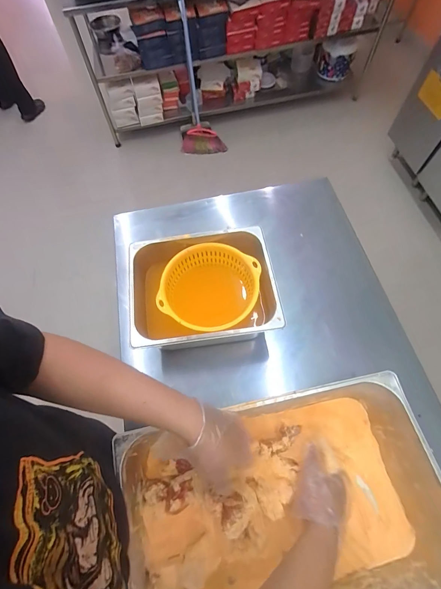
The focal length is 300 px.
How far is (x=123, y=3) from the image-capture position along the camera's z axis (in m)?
1.668

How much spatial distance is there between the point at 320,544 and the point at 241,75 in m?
2.592

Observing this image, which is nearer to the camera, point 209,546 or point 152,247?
point 209,546

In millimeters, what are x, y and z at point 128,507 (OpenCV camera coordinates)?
(-154, 351, 493)

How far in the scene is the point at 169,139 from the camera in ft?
7.528

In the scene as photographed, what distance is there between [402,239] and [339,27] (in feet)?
4.784

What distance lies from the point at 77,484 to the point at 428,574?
1.885 feet

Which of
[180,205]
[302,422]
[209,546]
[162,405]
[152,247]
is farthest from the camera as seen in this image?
[180,205]

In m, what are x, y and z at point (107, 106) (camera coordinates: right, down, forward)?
(-0.818, -1.352, 2.099)

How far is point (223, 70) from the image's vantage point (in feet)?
7.192

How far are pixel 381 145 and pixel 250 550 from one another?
2.429m

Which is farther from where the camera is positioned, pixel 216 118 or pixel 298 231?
pixel 216 118

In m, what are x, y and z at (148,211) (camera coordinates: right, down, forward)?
(-0.231, -0.262, 0.938)

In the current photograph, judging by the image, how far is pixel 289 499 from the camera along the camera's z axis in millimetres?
536

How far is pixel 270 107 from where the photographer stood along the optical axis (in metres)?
2.320

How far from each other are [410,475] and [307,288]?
1.444 feet

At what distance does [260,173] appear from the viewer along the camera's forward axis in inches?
95.31

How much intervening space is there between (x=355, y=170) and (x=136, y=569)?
253.2 centimetres

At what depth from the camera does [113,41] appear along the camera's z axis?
6.569 feet

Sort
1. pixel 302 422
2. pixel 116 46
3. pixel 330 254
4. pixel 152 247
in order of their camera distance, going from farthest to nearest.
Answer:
1. pixel 116 46
2. pixel 330 254
3. pixel 152 247
4. pixel 302 422

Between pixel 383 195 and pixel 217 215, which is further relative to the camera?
pixel 383 195

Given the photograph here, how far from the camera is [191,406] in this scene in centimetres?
42.3

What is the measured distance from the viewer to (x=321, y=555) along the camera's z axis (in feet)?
1.382
